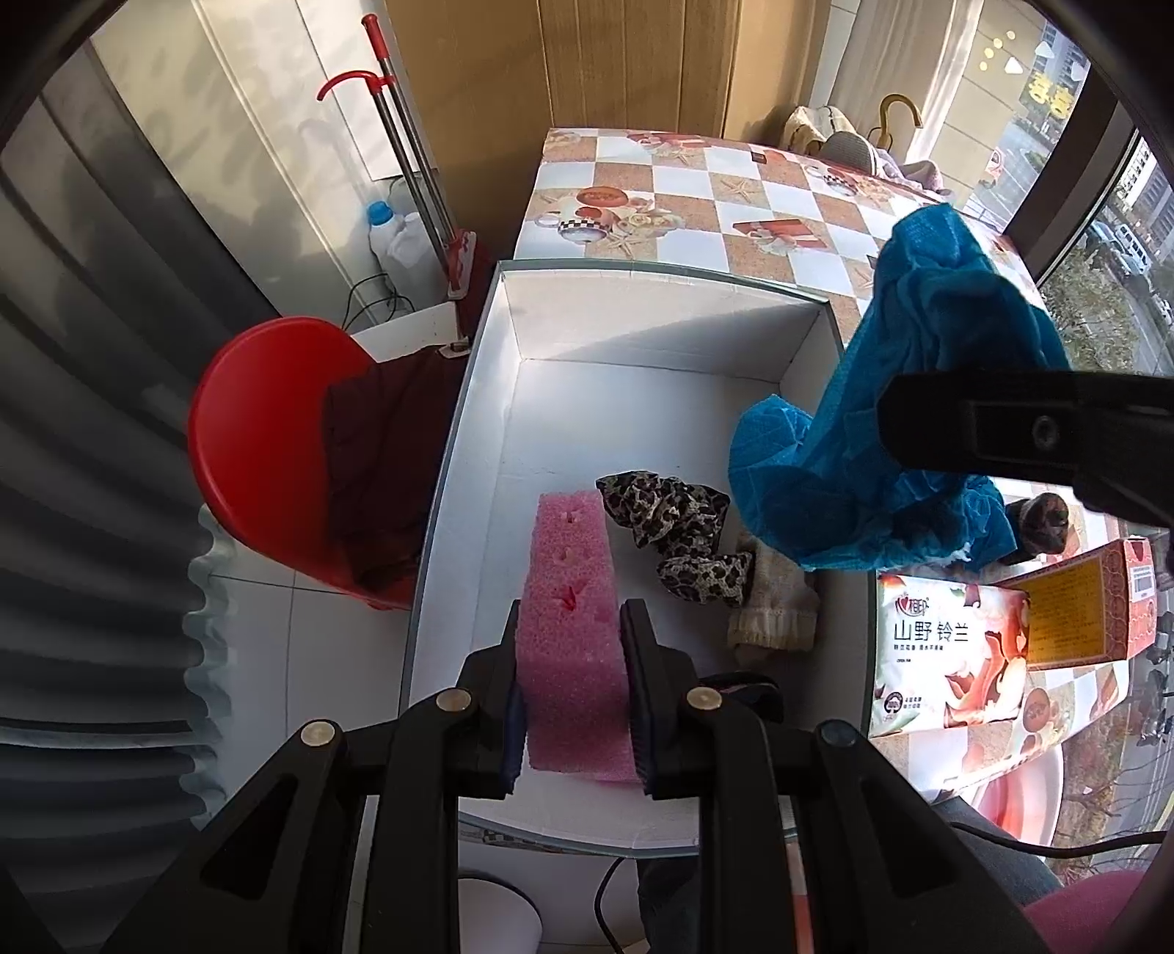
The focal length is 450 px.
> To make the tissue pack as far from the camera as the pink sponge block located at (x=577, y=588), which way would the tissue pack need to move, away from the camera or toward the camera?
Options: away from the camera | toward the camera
toward the camera
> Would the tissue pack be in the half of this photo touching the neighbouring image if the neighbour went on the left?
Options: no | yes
no
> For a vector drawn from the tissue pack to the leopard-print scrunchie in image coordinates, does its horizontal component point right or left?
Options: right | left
left
